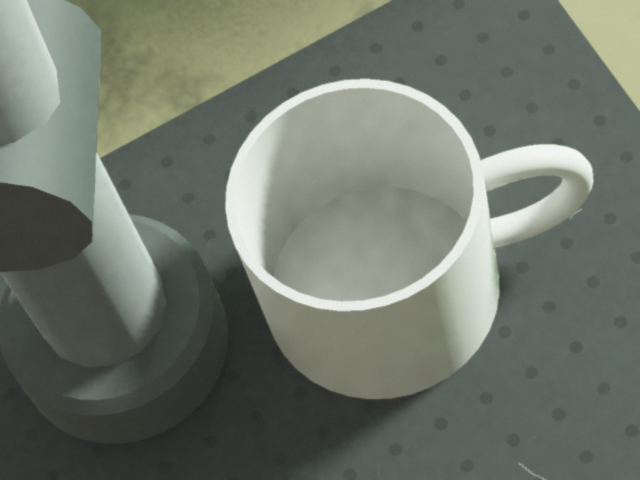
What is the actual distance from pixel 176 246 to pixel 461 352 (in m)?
0.10

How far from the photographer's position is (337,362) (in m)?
0.67

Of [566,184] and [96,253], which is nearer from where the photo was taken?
[96,253]

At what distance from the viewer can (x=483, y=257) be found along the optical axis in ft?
2.16

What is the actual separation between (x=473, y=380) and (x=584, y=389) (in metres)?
0.04

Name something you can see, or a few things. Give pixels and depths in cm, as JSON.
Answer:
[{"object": "mug", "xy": [377, 229], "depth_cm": 71.8}]

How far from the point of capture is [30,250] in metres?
0.57

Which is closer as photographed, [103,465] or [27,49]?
[27,49]

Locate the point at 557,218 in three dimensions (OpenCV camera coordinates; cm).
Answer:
(8.1, -0.7, 68.6)

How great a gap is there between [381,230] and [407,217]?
0.034 feet

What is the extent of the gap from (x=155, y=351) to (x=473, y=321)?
10.7cm

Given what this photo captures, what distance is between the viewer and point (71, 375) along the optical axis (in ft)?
2.22

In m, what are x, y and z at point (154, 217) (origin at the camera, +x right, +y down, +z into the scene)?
(-0.060, -0.008, 0.738)

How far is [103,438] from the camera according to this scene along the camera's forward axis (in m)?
0.69

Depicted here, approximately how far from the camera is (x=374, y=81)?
2.173 ft

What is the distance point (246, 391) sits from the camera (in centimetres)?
70.3

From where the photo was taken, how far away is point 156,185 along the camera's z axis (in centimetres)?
74.4

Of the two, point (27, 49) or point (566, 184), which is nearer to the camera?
point (27, 49)
